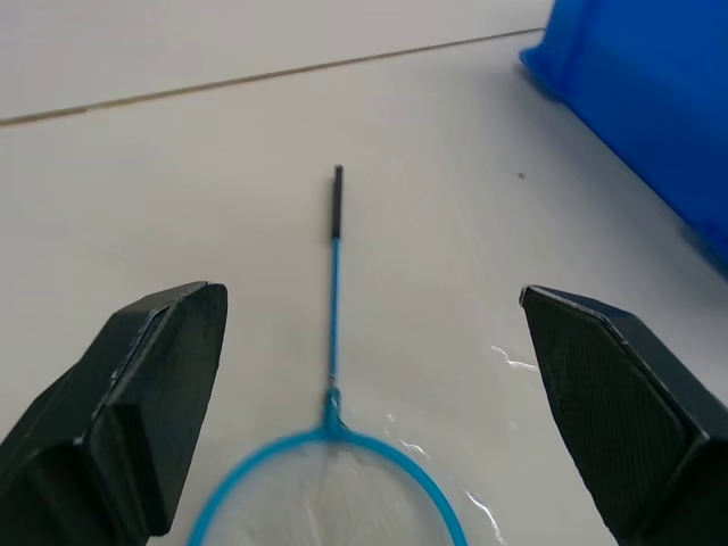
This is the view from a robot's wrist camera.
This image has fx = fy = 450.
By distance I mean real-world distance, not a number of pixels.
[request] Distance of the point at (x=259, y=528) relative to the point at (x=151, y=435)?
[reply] 6.0 centimetres
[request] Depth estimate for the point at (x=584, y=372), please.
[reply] 7.5 centimetres
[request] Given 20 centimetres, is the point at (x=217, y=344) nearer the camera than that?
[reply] Yes
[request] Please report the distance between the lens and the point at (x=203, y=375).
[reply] 8.6 centimetres
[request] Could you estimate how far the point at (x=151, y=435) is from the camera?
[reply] 6.1 centimetres
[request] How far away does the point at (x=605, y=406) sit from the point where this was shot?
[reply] 6.9 centimetres
